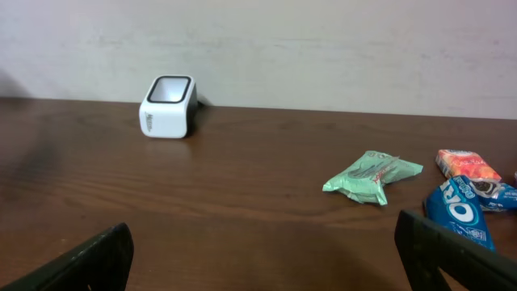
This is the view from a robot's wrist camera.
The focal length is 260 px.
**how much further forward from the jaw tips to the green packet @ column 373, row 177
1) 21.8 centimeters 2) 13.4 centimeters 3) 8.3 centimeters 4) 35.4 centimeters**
1

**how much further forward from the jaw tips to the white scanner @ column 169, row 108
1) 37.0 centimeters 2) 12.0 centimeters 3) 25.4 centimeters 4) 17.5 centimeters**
1

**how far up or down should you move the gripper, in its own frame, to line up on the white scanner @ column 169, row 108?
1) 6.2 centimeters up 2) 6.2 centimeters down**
2

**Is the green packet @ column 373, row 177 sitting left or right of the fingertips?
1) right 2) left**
1

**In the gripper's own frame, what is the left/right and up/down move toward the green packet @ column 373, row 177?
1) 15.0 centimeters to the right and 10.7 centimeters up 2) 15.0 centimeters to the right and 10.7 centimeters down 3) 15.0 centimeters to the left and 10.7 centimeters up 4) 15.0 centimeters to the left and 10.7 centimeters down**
2

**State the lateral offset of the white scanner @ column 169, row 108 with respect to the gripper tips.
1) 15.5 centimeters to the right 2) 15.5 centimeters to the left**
2

